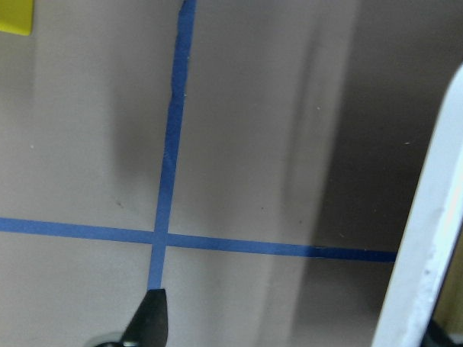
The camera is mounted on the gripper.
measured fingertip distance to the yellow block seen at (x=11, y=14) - 185 mm
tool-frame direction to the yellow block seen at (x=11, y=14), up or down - up
